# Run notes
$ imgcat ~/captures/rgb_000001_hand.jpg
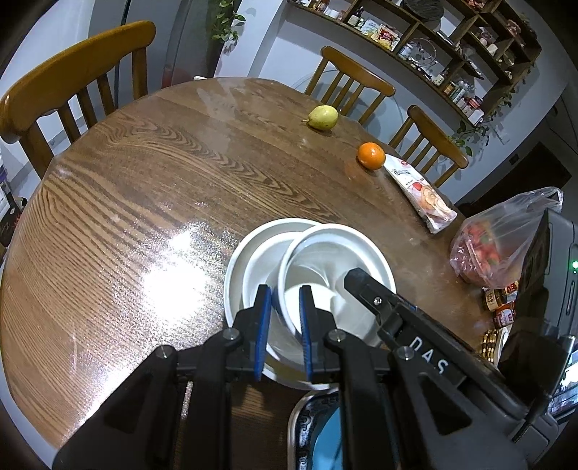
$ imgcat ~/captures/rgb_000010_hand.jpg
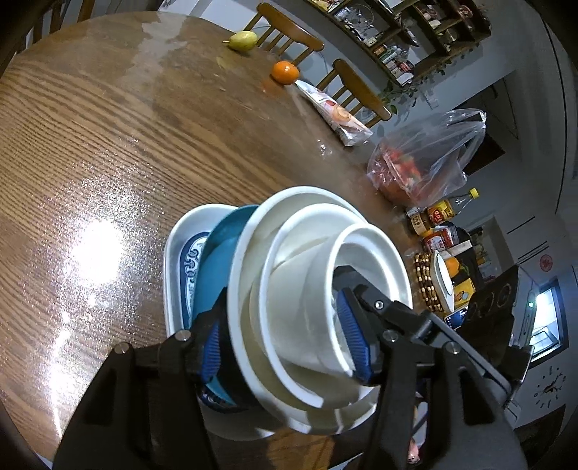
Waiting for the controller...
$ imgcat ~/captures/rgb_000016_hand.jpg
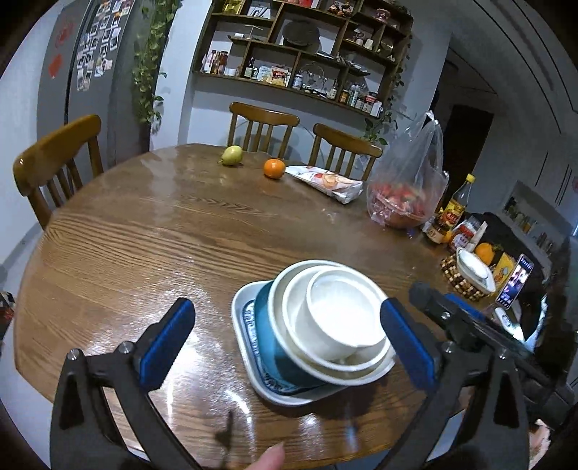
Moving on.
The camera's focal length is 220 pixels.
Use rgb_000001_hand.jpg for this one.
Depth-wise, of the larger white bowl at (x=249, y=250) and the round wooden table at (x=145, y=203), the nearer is the larger white bowl.
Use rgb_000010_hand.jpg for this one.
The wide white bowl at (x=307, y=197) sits 12.1 cm from the camera.
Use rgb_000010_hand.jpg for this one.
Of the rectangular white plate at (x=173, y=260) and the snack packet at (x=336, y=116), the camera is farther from the snack packet.
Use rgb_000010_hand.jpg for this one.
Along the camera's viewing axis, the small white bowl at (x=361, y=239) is 12.0 cm out.
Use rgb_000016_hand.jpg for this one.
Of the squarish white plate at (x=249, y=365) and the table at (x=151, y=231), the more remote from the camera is the table.
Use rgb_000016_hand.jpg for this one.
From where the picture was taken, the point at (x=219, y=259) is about 30.5 cm away.
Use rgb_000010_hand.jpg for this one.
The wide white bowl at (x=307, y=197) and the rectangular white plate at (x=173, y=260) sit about 8.4 cm from each other.
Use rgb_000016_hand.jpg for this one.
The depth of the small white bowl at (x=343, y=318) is 18.4 cm.
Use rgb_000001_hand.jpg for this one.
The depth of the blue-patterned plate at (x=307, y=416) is 14.9 cm.
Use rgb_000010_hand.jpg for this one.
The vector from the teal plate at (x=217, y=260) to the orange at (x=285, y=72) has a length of 43.6 cm.
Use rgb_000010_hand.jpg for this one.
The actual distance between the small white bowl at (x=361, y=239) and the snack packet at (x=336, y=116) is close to 41.2 cm.
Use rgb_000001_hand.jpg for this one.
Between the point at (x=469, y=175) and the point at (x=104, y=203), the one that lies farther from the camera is the point at (x=469, y=175).
